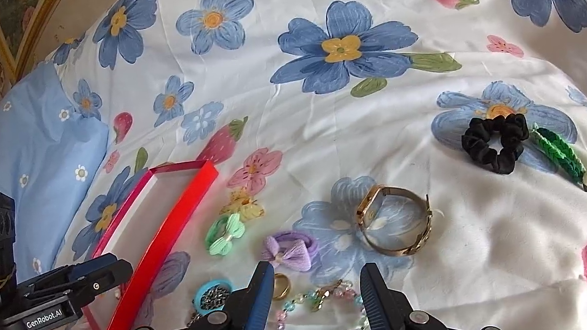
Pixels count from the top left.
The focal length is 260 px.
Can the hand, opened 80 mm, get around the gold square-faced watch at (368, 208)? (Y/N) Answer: Y.
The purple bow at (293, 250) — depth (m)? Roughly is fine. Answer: 0.20 m.
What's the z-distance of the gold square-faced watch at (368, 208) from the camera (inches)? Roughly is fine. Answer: 8 in.
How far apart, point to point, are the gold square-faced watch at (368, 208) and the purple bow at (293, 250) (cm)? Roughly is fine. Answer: 7 cm.
